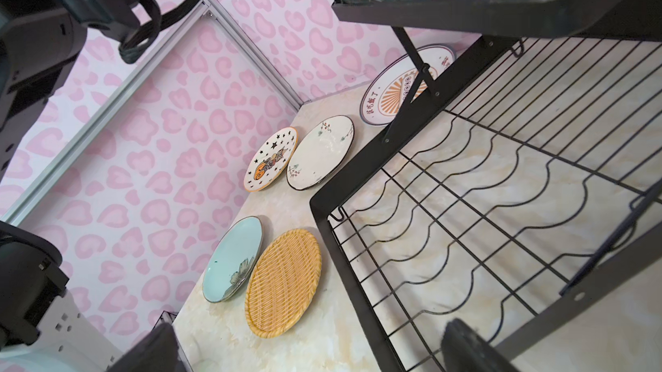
1. What is the forward (approach-axis) distance from the jaw tips to the yellow woven plate near (286,274)?
[A] 0.305m [B] 0.443m
A
2. How much lateral travel brings the tool tip in line with the yellow woven plate near (286,274)?
[A] left 0.033m [B] right 0.033m
A
